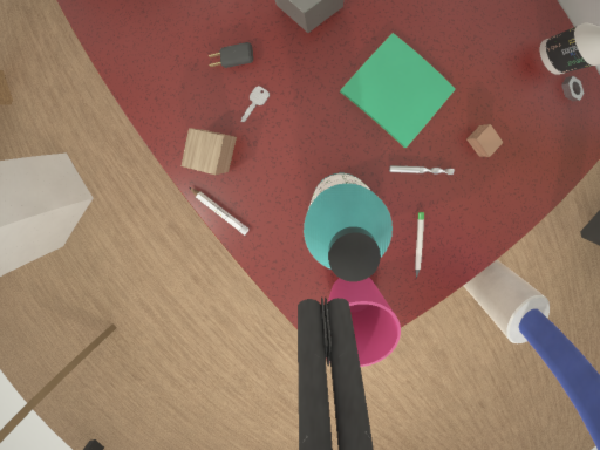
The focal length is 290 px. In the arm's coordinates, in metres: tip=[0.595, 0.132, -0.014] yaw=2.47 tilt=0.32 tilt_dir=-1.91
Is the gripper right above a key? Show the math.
Key: pixel (256, 100)
Going straight down, the gripper lands at: (325, 253)
Offset right in the picture ≈ -0.083 m
Offset up in the picture ≈ 0.131 m
Picture right, in the arm's axes = (cos(yaw), sin(yaw)) = (cos(2.47), sin(2.47)) = (-0.783, 0.622)
Picture up, in the arm's axes = (-sin(yaw), cos(yaw)) = (-0.622, -0.783)
Move = offset right × picture right + offset up × picture up = -0.083 × (-0.783, 0.622) + 0.131 × (-0.622, -0.783) = (-0.016, -0.154) m
Target = tip + move = (0.595, 0.132) + (-0.016, -0.154) = (0.579, -0.022) m
Distance to move = √((-0.016)² + (-0.154)²) = 0.155 m
Lined up (within 0.02 m)? 0.155 ≥ 0.02, so no
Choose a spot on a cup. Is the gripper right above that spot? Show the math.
Cup: pixel (369, 319)
Going straight down, the gripper lands at: (325, 253)
Offset right in the picture ≈ 0.056 m
Offset up in the picture ≈ -0.136 m
Picture right, in the arm's axes = (cos(yaw), sin(yaw)) = (cos(2.47), sin(2.47)) = (-0.783, 0.622)
Picture up, in the arm's axes = (-sin(yaw), cos(yaw)) = (-0.622, -0.783)
Move = offset right × picture right + offset up × picture up = 0.056 × (-0.783, 0.622) + (-0.136) × (-0.622, -0.783) = (0.041, 0.141) m
Target = tip + move = (0.595, 0.132) + (0.041, 0.141) = (0.636, 0.273) m
Distance to move = √(0.041² + 0.141²) = 0.147 m
Lined up (within 0.02 m)? 0.147 ≥ 0.02, so no
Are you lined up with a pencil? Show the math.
Pencil: pixel (220, 211)
Going straight down, the gripper lands at: (325, 253)
Offset right in the picture ≈ -0.130 m
Offset up in the picture ≈ -0.001 m
Picture right, in the arm's axes = (cos(yaw), sin(yaw)) = (cos(2.47), sin(2.47)) = (-0.783, 0.622)
Picture up, in the arm's axes = (-sin(yaw), cos(yaw)) = (-0.622, -0.783)
Move = offset right × picture right + offset up × picture up = -0.130 × (-0.783, 0.622) + (-0.001) × (-0.622, -0.783) = (0.102, -0.080) m
Target = tip + move = (0.595, 0.132) + (0.102, -0.080) = (0.697, 0.052) m
Distance to move = √(0.102² + (-0.080)²) = 0.130 m
Lined up (within 0.02 m)? 0.130 ≥ 0.02, so no
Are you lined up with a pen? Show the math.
Pen: pixel (420, 243)
Going straight down, the gripper lands at: (325, 253)
Offset right in the picture ≈ 0.116 m
Offset up in the picture ≈ -0.041 m, ignoring height (the point only appears above the landing spot because of the viewpoint)
Picture right, in the arm's axes = (cos(yaw), sin(yaw)) = (cos(2.47), sin(2.47)) = (-0.783, 0.622)
Picture up, in the arm's axes = (-sin(yaw), cos(yaw)) = (-0.622, -0.783)
Move = offset right × picture right + offset up × picture up = 0.116 × (-0.783, 0.622) + (-0.041) × (-0.622, -0.783) = (-0.065, 0.104) m
Target = tip + move = (0.595, 0.132) + (-0.065, 0.104) = (0.530, 0.236) m
Distance to move = √((-0.065)² + 0.104²) = 0.123 m
Lined up (within 0.02 m)? 0.123 ≥ 0.02, so no
